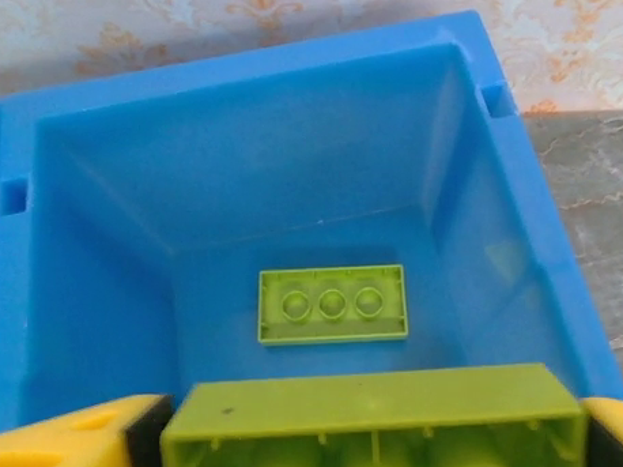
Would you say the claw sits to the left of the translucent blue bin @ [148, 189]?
no
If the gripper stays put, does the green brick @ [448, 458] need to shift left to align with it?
yes
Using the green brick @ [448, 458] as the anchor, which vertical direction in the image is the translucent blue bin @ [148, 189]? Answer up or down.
up
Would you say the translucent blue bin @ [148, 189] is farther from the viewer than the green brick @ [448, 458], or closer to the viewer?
farther
